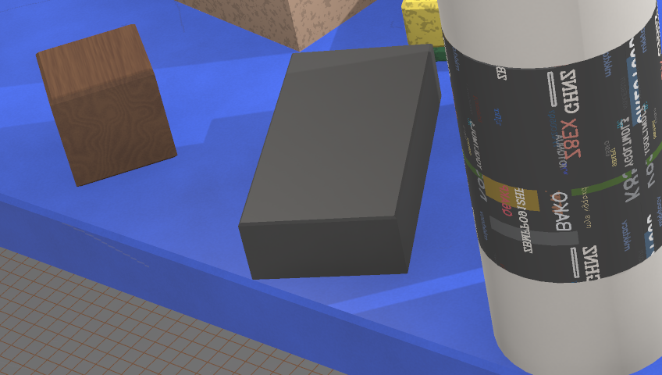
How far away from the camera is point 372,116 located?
64.5 cm

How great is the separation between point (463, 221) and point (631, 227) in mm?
113

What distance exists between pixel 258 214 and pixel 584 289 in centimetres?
12.8

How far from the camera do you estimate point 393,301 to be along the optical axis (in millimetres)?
600

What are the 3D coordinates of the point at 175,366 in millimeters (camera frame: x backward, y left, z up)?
(-1946, 166, -191)

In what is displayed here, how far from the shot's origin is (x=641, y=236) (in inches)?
20.72

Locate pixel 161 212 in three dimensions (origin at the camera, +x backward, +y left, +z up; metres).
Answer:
(-0.664, 0.061, -0.009)

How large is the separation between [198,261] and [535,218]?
159 millimetres

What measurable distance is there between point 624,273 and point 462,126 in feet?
0.211

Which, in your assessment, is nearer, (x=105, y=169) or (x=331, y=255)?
(x=331, y=255)

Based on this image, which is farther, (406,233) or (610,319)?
(406,233)

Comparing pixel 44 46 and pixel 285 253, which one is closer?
pixel 285 253

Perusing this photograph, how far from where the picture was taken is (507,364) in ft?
1.857

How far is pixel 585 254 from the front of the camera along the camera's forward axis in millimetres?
523

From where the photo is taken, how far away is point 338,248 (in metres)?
0.607

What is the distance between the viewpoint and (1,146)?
0.719 m

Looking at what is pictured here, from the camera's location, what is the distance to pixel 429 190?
0.646 meters
